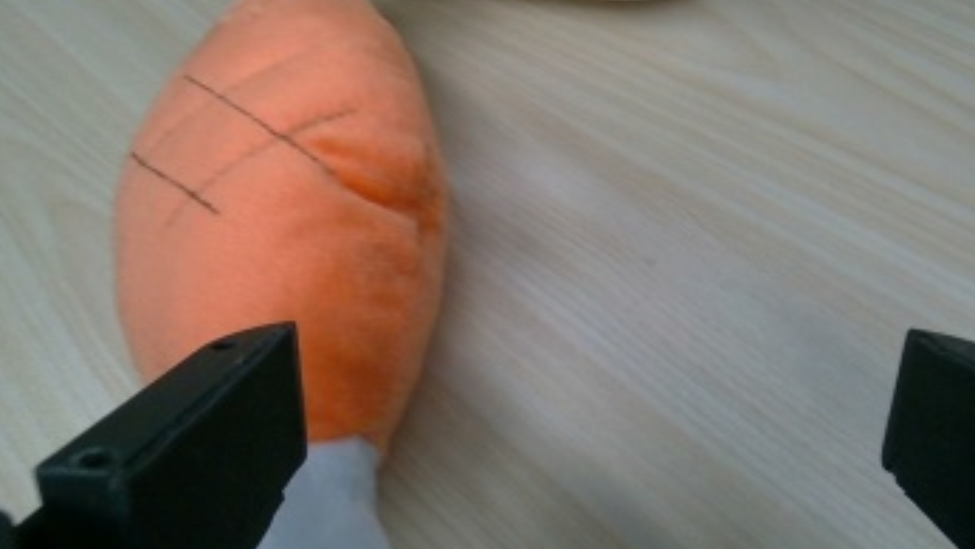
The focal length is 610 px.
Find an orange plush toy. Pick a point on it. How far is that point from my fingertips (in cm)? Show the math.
Where the fingertips would meet: at (580, 333), depth ≈ 11.2 cm
Orange plush toy: at (280, 192), depth ≈ 11.8 cm
Forward = object depth - fingertip depth = 11.8 - 11.2 = 0.6 cm
Right of the fingertips ≈ -5.7 cm
Down from the fingertips ≈ -2.7 cm
Total distance = √(forward² + right² + down²) = √(0.6² + (-5.7)² + (-2.7)²) = 6.3 cm
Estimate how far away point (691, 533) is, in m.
0.13
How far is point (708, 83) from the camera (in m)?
0.18
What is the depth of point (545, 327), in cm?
15.5
